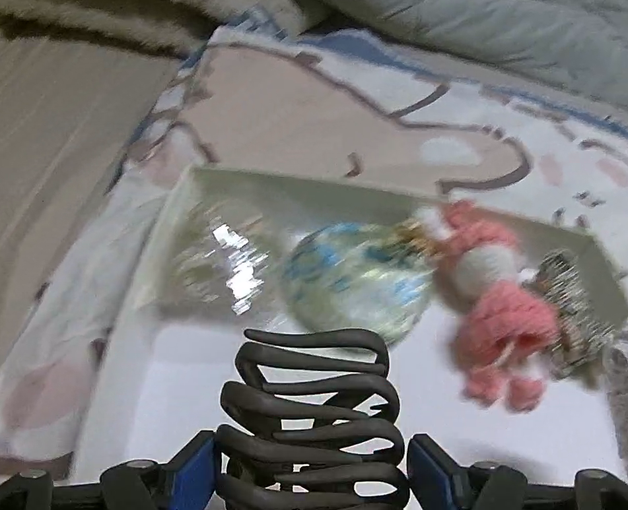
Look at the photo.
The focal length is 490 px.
Give the range difference of the spot at pixel column 12, row 35 relative to the spot at pixel column 284, row 444. In inches, please.
16.5 in
which one is more distant the spot at pixel column 261, row 96 or the spot at pixel column 531, row 4
the spot at pixel column 531, row 4
Work out how far the spot at pixel column 486, row 424 is from the camera's viewpoint. In inches, please.
10.3 in
